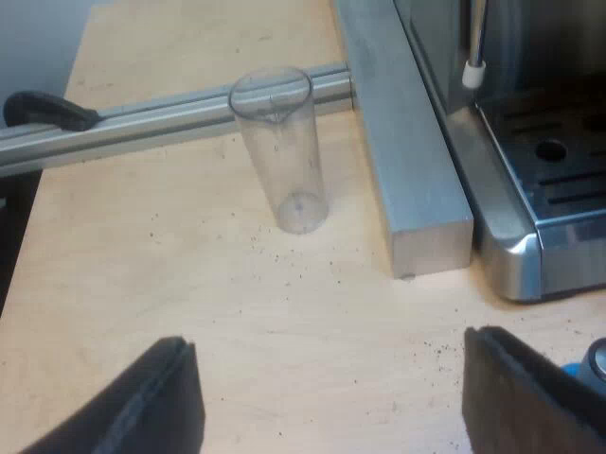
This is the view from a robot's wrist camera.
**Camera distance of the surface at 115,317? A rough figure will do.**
around 399 mm

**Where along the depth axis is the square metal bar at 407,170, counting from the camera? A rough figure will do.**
around 380 mm

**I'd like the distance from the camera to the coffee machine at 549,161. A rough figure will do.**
around 366 mm

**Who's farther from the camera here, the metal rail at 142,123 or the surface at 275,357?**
the metal rail at 142,123

